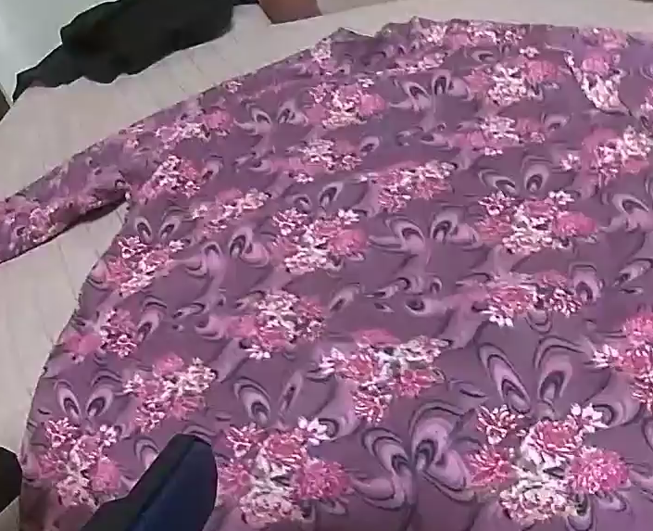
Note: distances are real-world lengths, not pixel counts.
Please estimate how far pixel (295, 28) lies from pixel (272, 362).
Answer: roughly 536 millimetres
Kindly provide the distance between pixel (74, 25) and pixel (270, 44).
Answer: roughly 374 millimetres
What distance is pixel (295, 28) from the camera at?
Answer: roughly 716 millimetres
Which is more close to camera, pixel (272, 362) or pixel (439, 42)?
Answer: pixel (272, 362)
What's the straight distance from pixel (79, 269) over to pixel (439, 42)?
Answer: roughly 398 millimetres
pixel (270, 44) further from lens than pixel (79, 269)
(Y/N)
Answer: Y
